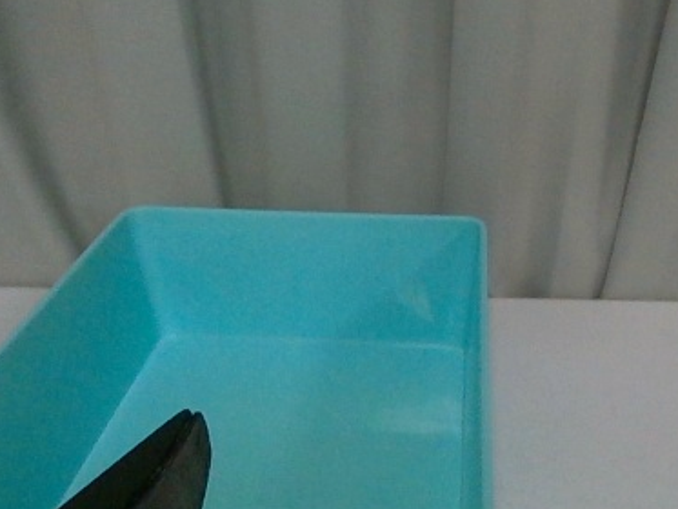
What is the distance between the camera and the blue box at pixel column 299, row 219 (inches)? Answer: 18.7
If I'm looking through this camera, how far away is point column 339, row 320 (inches)? Answer: 20.3
camera to point column 93, row 60 distance pls
Measure in inches. Answer: 19.1
